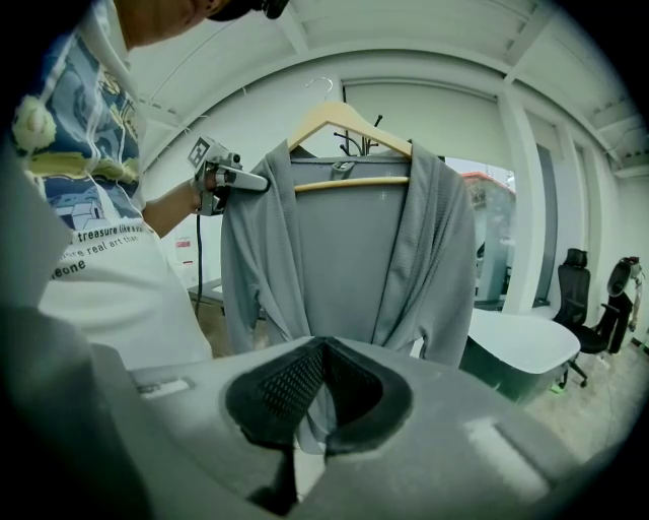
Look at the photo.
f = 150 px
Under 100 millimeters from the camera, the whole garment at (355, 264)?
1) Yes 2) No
2
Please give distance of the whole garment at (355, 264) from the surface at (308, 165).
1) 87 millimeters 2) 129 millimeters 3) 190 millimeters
3
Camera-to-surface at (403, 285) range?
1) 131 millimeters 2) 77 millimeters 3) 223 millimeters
3
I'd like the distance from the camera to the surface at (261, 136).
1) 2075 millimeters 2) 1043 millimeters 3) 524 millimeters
2
